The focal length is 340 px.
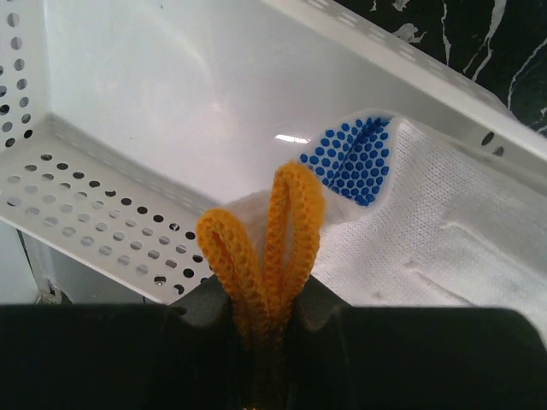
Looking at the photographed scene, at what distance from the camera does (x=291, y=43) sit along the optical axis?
18.5 centimetres

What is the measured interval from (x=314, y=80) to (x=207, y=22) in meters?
0.070

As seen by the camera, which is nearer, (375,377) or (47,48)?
(375,377)

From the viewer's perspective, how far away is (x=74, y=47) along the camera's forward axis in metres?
0.226

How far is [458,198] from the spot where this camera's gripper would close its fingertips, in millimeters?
94

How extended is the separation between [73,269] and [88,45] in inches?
11.62

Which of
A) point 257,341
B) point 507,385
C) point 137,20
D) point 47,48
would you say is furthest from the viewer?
point 47,48

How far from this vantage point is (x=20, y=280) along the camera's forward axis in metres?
0.443

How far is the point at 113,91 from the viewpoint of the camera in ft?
0.783

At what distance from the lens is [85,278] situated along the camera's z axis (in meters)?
0.419

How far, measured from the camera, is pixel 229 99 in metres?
0.216

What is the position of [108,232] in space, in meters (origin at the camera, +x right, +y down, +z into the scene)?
(-0.119, 0.019, 0.252)

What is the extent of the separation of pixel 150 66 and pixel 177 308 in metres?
0.192

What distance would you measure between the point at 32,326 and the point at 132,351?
0.036 ft

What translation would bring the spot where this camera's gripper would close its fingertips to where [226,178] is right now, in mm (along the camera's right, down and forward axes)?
(-30, -41, 107)

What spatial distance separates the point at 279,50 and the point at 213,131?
0.073 meters

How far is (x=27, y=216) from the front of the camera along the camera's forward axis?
236 mm

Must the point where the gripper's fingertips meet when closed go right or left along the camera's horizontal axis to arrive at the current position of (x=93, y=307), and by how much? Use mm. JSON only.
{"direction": "left", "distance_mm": 17}

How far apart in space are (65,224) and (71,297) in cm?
28.4

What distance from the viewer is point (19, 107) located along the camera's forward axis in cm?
23.9

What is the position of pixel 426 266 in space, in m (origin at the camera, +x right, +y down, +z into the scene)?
(0.083, 0.030, 0.174)

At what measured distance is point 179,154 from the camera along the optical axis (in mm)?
255

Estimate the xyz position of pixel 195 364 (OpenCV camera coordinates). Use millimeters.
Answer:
(-10, 22, 47)

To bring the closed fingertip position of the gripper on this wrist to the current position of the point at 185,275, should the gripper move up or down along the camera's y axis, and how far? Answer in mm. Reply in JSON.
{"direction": "down", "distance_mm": 33}

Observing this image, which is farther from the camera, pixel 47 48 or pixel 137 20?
pixel 47 48

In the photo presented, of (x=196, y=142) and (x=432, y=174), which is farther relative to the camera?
(x=196, y=142)

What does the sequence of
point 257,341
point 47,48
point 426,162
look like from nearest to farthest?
1. point 257,341
2. point 426,162
3. point 47,48
